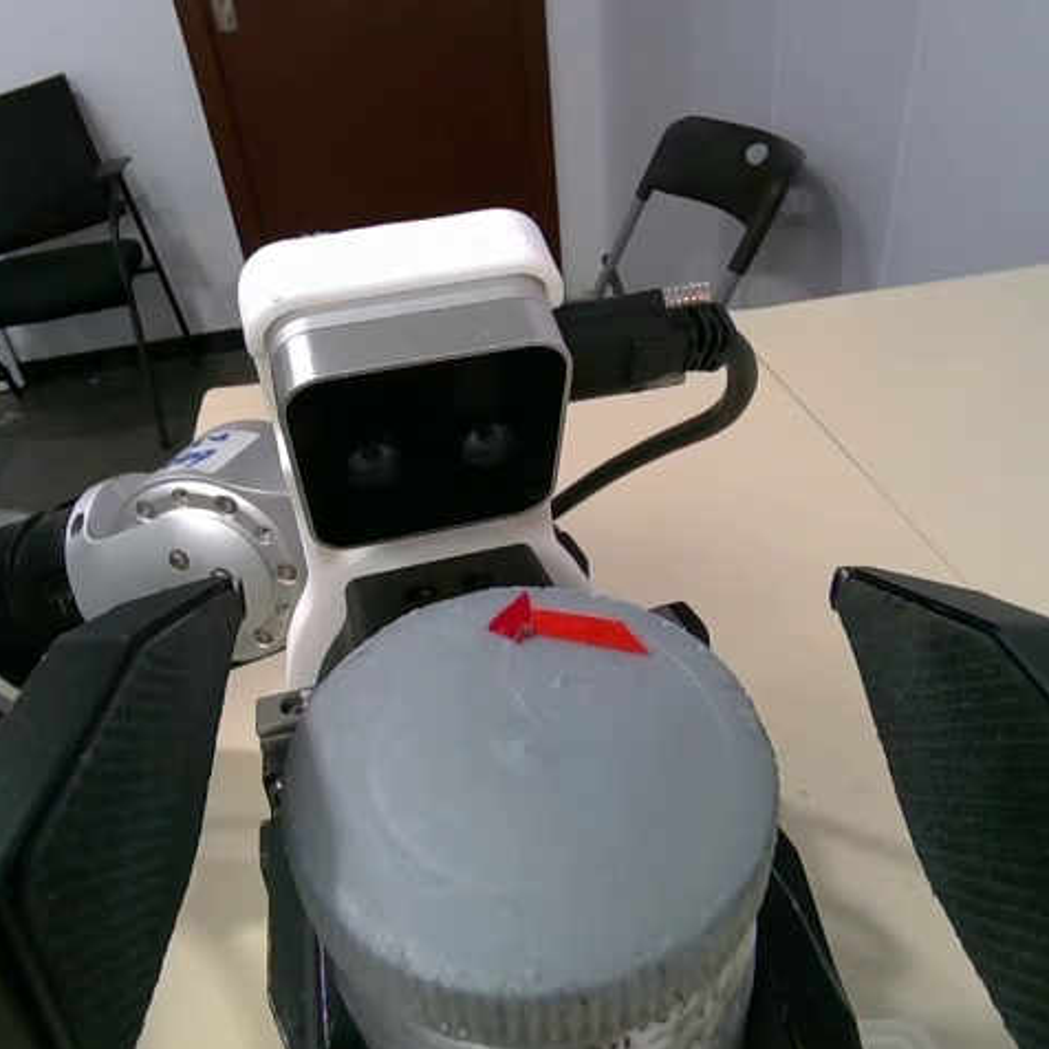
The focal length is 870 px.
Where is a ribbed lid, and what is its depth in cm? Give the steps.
Position in the image: (536, 820)
Edge pixels: (287, 817), (776, 817)
Size in the image = 776 − 287 = 489 px
Actual size ≈ 4.3 cm
Distance = focal length × actual size / size in the image = 870 × 4.3 / 489 = 7.7 cm
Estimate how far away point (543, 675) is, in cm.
8.2
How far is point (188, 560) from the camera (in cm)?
22.7
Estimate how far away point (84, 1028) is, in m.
0.061
